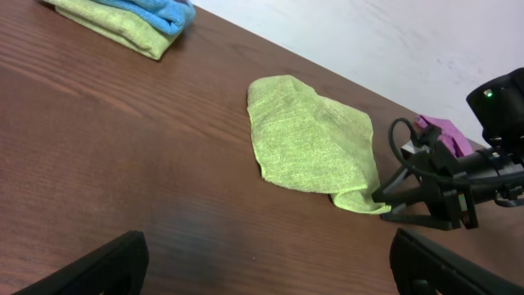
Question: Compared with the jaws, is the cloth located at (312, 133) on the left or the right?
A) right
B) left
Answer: A)

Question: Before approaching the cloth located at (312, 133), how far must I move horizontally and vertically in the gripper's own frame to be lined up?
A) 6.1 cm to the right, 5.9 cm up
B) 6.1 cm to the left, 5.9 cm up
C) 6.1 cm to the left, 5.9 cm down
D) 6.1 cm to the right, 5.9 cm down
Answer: D)

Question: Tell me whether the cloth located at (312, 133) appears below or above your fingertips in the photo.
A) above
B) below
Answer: A)

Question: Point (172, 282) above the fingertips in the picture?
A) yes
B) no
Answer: B)

